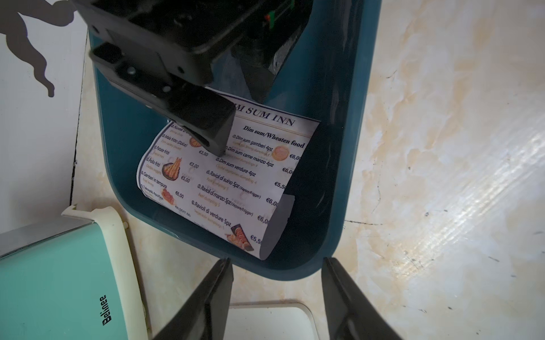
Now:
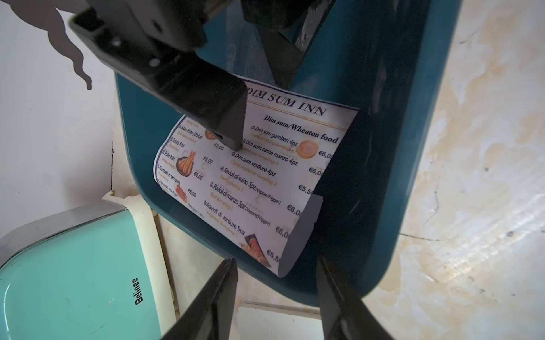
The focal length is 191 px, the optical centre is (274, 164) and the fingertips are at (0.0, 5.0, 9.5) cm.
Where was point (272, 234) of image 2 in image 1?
[255, 222]
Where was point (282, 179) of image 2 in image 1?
[261, 178]
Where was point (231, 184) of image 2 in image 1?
[217, 184]
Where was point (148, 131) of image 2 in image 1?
[129, 140]
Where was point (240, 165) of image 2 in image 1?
[224, 169]
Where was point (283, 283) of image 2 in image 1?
[264, 266]
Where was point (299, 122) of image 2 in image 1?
[273, 131]
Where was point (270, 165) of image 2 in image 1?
[250, 167]
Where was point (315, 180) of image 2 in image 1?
[288, 177]
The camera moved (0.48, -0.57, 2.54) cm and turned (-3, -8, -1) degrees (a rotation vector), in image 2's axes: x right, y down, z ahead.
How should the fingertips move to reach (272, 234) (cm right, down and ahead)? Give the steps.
In image 1: (255, 222)
Lens distortion: small
With the camera's turn undone = (255, 222) rotated by (3, 8, 1) degrees = (281, 211)
Shift in y = 211 - 234 = -23 px
Pixels from centre = 211 - 164 = 47 px
Depth = (focal length * move down - pixels from centre * move ahead) / shift = (191 * (-0.57) - 47 * 2.54) / (-23) = (-108.87 - 119.38) / (-23) = -228.25 / (-23) = 9.9 cm
Right of the camera ≈ -0.1 cm
Down from the camera ≈ 3.4 cm
Offset = (right, down, depth) - fingertips = (-0.1, 3.4, 9.9) - (0.0, 5.0, 9.5) = (-0.1, -1.6, 0.4) cm
Between the fingers? maybe
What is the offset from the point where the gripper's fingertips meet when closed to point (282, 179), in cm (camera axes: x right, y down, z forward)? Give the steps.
In image 1: (261, 178)
Lens distortion: small
With the camera's turn undone = (261, 178) rotated by (3, 8, 1) degrees = (288, 168)
Shift in y = 168 - 179 = -11 px
Pixels from centre = 168 - 164 = 4 px
Depth = (focal length * move down - pixels from centre * move ahead) / shift = (191 * (-0.57) - 4 * 2.54) / (-11) = (-108.87 - 10.16) / (-11) = -119.03 / (-11) = 10.8 cm
Right of the camera = (x - centre x) * depth / focal length = (282 - 274) * 10.8 / 191 = 0.5 cm
Down from the camera = (y - centre y) * depth / focal length = (179 - 164) * 10.8 / 191 = 0.8 cm
Offset = (right, down, depth) - fingertips = (0.5, 0.8, 10.8) - (0.0, 5.0, 9.5) = (0.5, -4.2, 1.3) cm
Between the fingers? no
